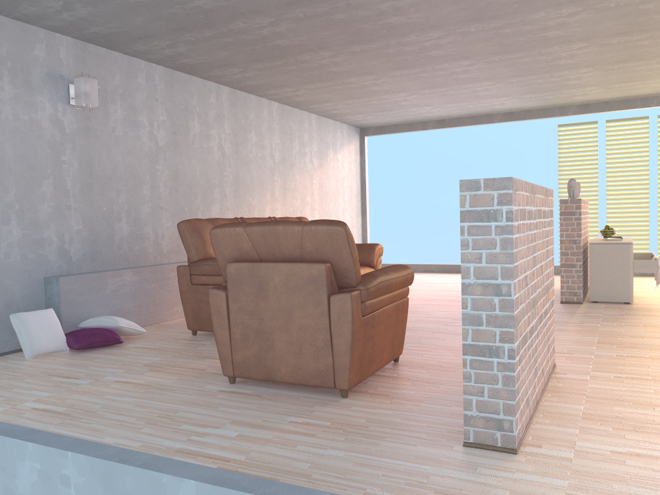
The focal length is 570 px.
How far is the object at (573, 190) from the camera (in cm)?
600.6
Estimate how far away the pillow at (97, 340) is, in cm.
435.7
